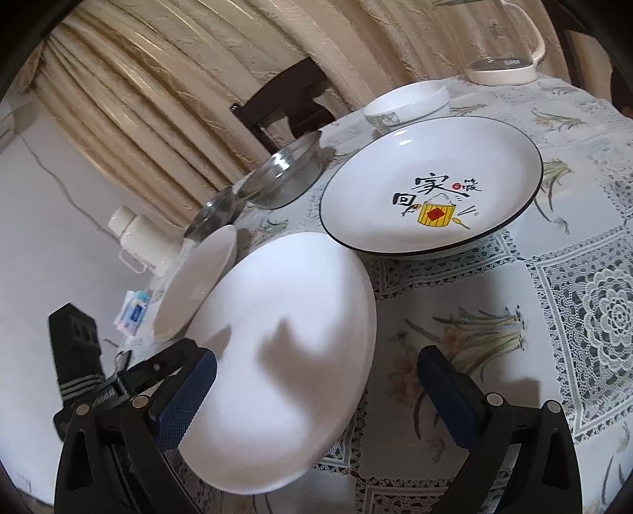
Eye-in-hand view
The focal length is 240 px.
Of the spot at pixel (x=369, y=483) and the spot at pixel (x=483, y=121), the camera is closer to the spot at pixel (x=369, y=483).
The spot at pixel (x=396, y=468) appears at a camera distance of 8.5 cm.
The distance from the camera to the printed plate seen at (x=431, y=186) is 17.3 cm.
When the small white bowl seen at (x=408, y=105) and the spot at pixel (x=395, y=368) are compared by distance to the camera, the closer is the spot at pixel (x=395, y=368).
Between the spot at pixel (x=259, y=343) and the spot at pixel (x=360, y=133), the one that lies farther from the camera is the spot at pixel (x=360, y=133).
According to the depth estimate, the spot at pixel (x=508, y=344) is 8.8 cm from the camera.
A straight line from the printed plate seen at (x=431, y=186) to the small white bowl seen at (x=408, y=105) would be 10.1 cm long.
